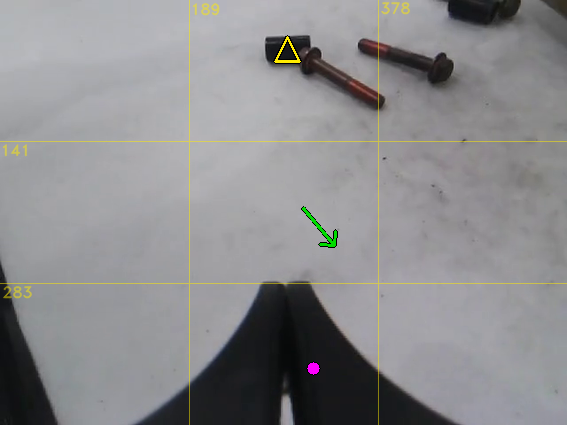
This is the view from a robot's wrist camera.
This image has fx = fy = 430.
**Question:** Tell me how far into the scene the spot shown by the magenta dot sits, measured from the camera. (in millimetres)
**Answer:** Looks like 75 millimetres.

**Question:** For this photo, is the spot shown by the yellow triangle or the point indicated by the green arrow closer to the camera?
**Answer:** That would be the point indicated by the green arrow.

